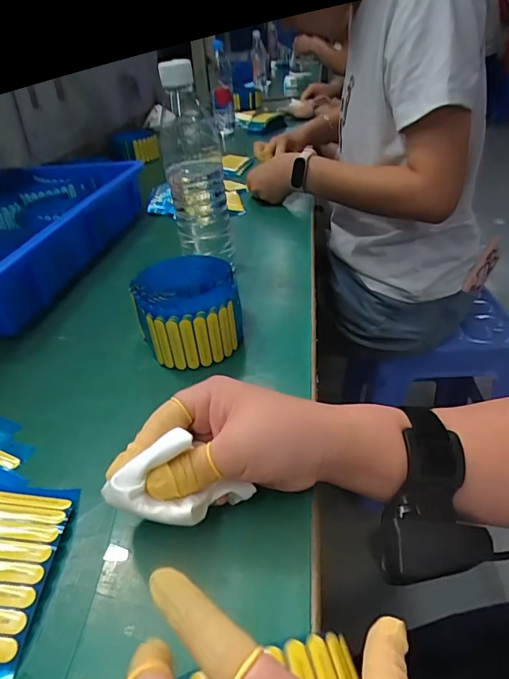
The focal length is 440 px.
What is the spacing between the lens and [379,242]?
72.6cm

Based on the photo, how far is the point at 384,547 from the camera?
25.2 centimetres

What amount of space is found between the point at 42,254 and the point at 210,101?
90.4 centimetres

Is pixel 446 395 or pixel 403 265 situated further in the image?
pixel 446 395

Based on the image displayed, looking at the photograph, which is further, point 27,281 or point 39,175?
point 39,175

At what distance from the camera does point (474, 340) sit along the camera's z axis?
80.5 cm

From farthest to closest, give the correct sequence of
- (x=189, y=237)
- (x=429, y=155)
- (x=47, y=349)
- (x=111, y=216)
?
1. (x=111, y=216)
2. (x=429, y=155)
3. (x=189, y=237)
4. (x=47, y=349)

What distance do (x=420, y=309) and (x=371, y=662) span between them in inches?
24.08

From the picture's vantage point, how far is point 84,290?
0.559 m

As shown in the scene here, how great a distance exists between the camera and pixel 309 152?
2.159ft

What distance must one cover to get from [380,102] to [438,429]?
1.629ft

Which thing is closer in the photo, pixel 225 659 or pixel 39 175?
pixel 225 659

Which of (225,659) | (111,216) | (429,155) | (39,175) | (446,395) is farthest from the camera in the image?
(446,395)

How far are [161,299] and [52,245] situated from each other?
203mm

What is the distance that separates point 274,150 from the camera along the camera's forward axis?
31.86 inches

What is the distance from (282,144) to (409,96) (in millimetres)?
294

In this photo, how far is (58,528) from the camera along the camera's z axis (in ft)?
0.868

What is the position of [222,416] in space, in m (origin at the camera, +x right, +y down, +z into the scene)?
(-0.019, 0.044, 0.257)

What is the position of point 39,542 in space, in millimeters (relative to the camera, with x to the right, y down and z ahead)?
(-124, 118, 256)

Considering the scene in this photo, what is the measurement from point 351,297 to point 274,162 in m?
0.260

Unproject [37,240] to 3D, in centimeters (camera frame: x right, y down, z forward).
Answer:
(-23.5, -10.7, 47.8)

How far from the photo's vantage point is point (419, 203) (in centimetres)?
67.0

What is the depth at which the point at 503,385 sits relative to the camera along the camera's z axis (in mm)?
832
